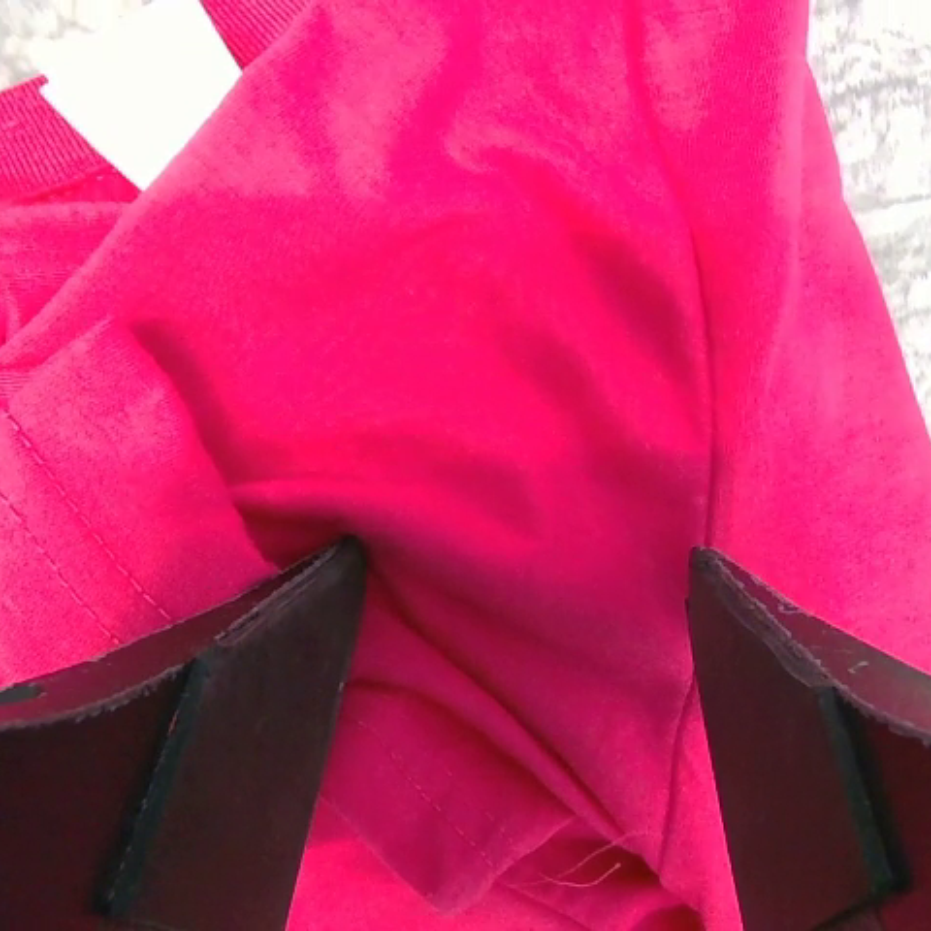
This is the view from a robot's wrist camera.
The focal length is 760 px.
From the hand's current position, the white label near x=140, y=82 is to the left.
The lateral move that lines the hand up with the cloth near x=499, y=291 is 0.4 cm left.
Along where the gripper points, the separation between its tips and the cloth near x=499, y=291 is 3.7 cm.
